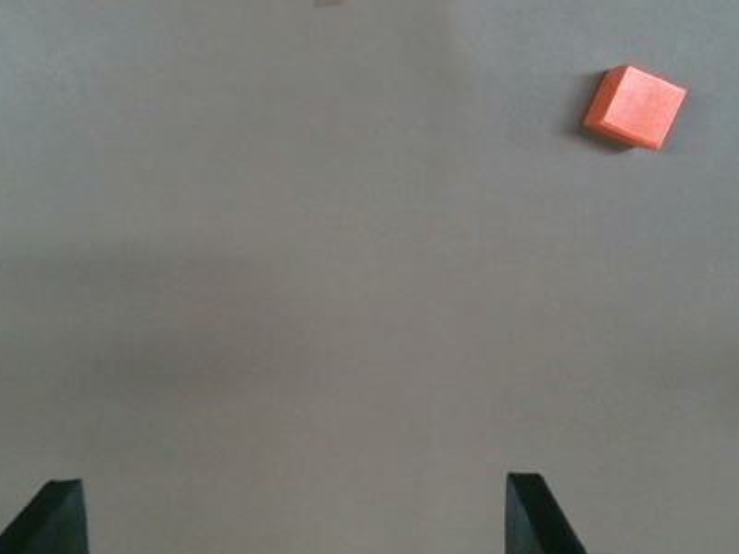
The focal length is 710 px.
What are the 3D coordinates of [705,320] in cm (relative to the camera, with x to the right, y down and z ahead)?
(27.9, 3.5, 60.3)

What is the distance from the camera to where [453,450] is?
0.63 meters

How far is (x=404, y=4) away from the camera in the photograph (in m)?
0.55

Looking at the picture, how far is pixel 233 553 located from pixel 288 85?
41.5 cm

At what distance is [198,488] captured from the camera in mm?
639

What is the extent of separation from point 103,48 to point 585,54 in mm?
391

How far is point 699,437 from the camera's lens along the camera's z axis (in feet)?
2.05

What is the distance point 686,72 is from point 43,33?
522 millimetres

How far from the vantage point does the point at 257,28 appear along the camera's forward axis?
55.7 centimetres

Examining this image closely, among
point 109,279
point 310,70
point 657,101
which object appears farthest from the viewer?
point 109,279

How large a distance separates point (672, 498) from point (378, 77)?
1.439 feet

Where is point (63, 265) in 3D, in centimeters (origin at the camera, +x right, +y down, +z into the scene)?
(-26.2, -1.0, 59.8)

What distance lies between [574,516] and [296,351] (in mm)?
283

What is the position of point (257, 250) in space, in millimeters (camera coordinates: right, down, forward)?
(-94, -23, 594)

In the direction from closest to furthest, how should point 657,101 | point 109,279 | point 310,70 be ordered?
1. point 657,101
2. point 310,70
3. point 109,279

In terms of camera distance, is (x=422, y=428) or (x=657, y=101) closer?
(x=657, y=101)

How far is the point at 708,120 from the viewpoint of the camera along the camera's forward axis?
0.57 metres

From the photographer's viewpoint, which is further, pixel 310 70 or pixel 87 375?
pixel 87 375

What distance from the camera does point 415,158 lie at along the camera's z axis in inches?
22.75

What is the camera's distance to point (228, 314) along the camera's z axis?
606mm

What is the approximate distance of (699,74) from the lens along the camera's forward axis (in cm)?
56.2

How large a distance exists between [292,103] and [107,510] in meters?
0.40
